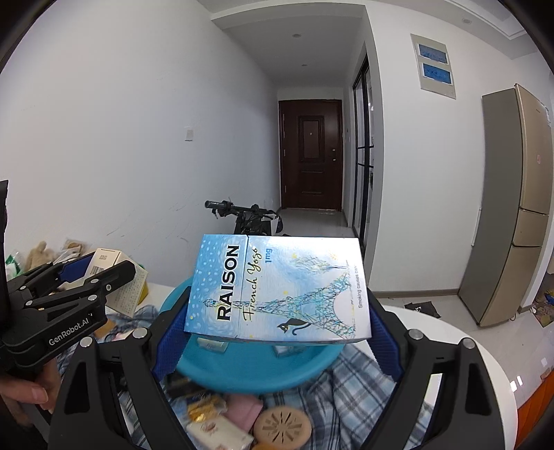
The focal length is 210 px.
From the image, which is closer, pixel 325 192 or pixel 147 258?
pixel 147 258

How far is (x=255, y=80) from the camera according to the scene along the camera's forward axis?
7.334ft

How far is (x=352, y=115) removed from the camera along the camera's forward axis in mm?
2671

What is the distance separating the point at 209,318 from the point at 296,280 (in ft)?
0.147

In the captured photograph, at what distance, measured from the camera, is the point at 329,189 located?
3.934 meters

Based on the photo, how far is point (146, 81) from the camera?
733 mm

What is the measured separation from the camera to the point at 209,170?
1.519 m

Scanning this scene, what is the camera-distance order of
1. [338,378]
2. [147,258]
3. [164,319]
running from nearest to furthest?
[164,319], [338,378], [147,258]

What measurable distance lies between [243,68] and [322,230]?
2.450 meters

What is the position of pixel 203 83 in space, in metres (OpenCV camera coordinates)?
(-0.533, -1.092, 1.233)

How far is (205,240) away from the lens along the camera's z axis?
11.3cm

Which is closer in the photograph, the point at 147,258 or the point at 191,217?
the point at 147,258

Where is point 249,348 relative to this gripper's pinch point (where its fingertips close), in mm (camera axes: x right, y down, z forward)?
(-52, 193, 241)

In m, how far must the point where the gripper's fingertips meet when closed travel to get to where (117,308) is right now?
0.143

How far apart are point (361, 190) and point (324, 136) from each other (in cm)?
159.8

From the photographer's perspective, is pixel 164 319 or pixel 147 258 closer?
pixel 164 319

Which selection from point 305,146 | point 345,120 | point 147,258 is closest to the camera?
point 147,258

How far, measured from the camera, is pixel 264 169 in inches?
116.43

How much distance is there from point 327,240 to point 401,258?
1.620 m

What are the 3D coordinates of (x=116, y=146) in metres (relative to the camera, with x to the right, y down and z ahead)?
(-0.692, -0.369, 0.682)

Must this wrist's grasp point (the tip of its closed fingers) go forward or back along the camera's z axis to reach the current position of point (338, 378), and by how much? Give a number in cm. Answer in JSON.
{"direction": "forward", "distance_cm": 13.5}

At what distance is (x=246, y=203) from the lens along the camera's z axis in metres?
2.371

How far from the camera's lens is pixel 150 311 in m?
0.418

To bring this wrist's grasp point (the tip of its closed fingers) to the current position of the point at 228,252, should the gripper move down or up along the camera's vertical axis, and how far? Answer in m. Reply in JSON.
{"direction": "up", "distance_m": 0.026}

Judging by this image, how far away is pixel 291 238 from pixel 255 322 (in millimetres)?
47

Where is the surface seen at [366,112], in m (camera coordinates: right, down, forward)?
(1.029, -1.360, 1.998)

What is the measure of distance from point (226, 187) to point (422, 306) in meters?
1.949
